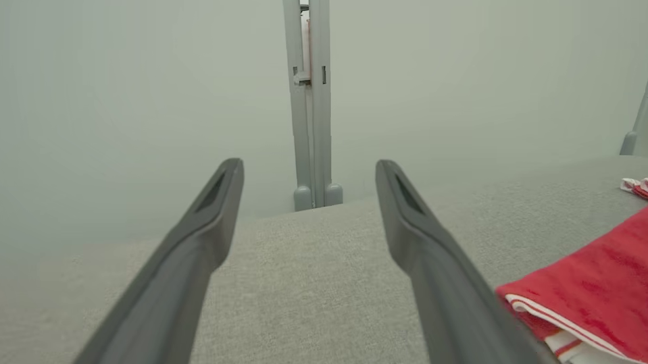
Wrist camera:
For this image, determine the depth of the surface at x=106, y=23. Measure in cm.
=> 49.5 centimeters
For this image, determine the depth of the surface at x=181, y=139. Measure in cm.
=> 61.6 centimeters
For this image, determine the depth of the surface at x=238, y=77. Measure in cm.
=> 59.8 centimeters
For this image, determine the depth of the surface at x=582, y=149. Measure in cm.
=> 93.6 centimeters
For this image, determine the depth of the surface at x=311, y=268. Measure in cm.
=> 32.0 centimeters
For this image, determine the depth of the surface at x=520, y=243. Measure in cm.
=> 34.5 centimeters
